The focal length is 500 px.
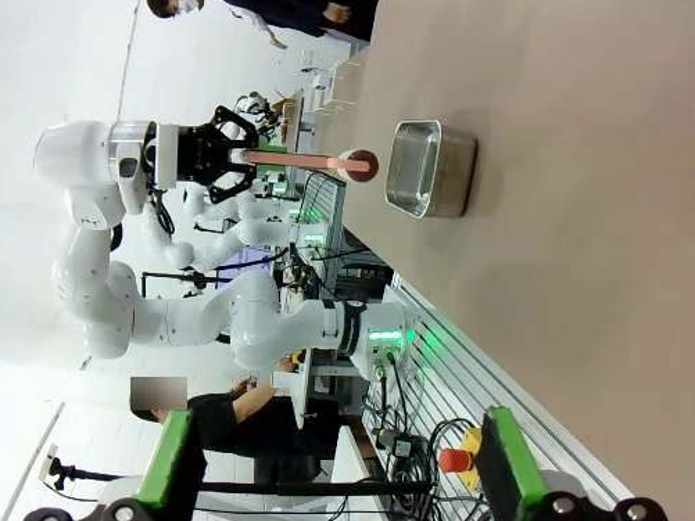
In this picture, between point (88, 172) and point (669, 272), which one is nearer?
point (669, 272)

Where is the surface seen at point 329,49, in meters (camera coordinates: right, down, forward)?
(-0.158, -1.851, 4.133)

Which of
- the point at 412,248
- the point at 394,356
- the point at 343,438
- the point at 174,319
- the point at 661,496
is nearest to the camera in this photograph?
the point at 661,496

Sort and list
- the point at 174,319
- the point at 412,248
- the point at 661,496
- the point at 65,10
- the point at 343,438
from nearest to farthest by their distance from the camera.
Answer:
the point at 661,496 → the point at 412,248 → the point at 174,319 → the point at 343,438 → the point at 65,10

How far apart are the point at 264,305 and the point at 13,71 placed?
4.213 metres

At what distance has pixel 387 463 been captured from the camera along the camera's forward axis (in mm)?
1092

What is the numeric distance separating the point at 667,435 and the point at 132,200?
62.1cm

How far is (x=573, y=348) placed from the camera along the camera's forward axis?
0.400 m

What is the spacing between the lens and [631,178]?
35.1 centimetres

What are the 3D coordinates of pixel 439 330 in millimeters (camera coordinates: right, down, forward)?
(184, 140, 991)

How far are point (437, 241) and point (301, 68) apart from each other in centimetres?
388.8

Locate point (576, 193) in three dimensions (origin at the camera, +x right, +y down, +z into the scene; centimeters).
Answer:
(20.5, -6.2, 41.8)

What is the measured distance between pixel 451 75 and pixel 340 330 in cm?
61.6

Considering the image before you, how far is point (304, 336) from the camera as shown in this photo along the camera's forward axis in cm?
107.2

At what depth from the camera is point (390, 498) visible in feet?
3.429

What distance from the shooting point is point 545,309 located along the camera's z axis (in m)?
0.446

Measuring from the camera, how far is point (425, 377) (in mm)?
1029

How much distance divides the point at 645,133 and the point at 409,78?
2.006ft

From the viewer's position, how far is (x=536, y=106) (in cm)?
49.1

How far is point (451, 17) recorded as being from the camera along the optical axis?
720 millimetres

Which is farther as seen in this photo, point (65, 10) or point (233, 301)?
point (65, 10)

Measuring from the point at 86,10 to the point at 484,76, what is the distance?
4361 millimetres

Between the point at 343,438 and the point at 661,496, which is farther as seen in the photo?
the point at 343,438
